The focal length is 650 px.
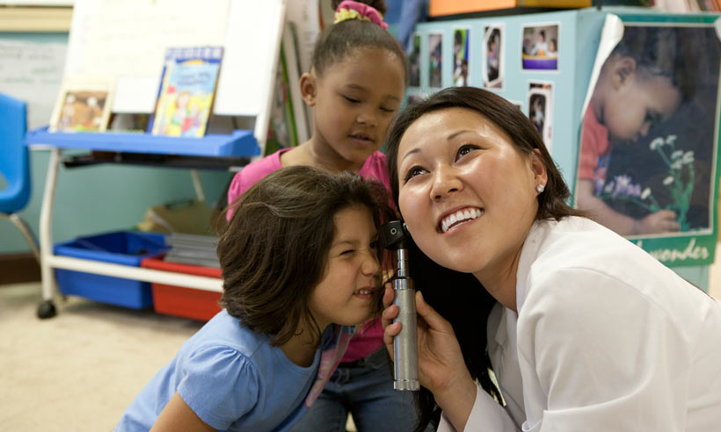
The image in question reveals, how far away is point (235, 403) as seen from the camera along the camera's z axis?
101 centimetres

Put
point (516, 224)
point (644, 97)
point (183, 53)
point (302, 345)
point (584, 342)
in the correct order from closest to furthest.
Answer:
point (584, 342)
point (516, 224)
point (302, 345)
point (644, 97)
point (183, 53)

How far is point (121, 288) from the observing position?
95.9 inches

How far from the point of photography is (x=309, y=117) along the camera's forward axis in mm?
2205

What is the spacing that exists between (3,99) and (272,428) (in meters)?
2.00

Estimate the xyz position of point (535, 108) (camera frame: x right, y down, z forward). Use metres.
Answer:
(0.50, -0.30, 1.84)

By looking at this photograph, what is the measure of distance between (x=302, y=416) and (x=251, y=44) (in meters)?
1.31

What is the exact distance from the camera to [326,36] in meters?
1.50

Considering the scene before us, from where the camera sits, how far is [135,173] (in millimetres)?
2955

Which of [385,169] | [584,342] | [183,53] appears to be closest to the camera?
[584,342]

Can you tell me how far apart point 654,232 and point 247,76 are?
1344mm

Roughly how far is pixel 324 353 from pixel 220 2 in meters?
1.49

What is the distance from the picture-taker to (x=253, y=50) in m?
2.11

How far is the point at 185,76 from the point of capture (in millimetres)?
2221

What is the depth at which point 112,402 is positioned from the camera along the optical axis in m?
1.78

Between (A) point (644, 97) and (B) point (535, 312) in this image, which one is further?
(A) point (644, 97)

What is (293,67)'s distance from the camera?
2.17 meters

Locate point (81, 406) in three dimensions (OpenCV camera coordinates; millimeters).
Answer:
(-757, 519, 1762)

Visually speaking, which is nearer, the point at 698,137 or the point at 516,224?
the point at 516,224

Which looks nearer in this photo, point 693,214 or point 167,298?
point 693,214

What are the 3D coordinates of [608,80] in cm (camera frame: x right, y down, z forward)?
(67, -37, 176)

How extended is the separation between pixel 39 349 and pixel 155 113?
88cm

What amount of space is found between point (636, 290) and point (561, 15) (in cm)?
120
